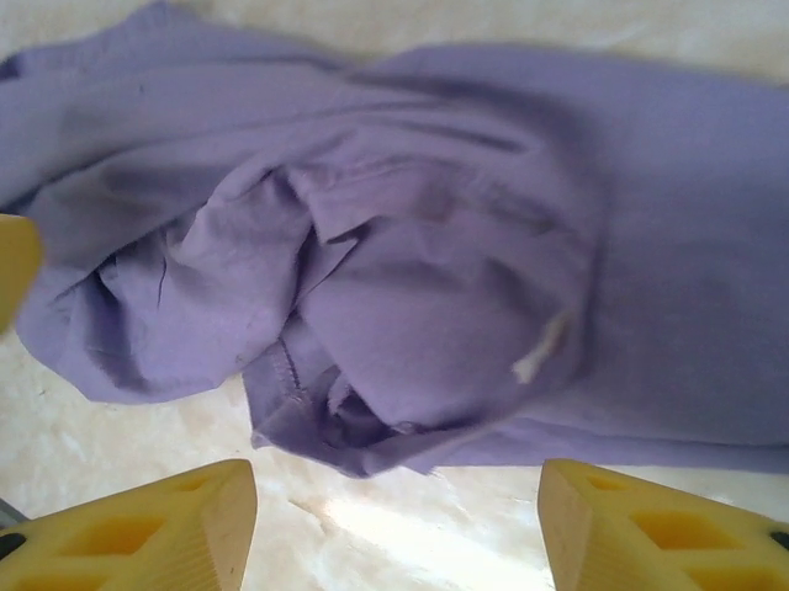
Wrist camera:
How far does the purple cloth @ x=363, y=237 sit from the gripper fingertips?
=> 0.108 m
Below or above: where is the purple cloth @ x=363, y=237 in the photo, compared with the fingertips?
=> above
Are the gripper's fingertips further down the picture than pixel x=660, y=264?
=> yes
